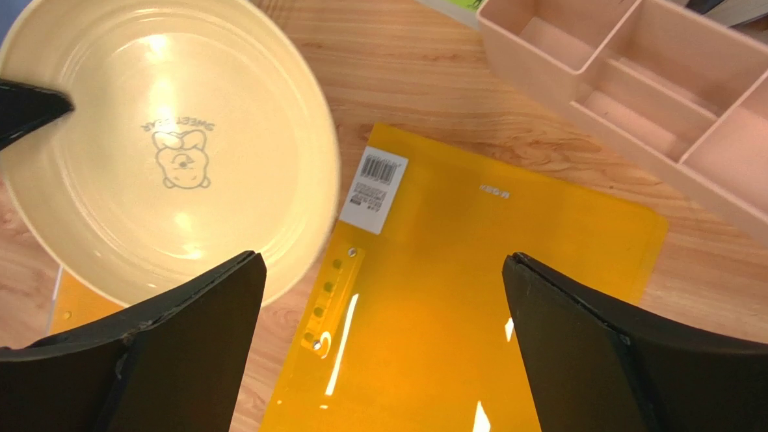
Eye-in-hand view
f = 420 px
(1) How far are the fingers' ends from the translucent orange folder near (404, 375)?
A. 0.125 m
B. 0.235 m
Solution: B.
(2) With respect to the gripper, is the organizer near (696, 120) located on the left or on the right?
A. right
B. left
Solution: A.
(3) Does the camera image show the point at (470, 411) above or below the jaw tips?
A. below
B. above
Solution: A.
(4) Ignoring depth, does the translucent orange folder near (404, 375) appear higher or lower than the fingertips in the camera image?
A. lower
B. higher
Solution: A.
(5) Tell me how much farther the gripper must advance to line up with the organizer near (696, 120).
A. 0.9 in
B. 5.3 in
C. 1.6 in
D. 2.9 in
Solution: B.
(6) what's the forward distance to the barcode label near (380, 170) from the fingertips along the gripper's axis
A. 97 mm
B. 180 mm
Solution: B.
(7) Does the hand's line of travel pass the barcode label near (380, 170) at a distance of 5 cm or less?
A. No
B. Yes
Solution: A.
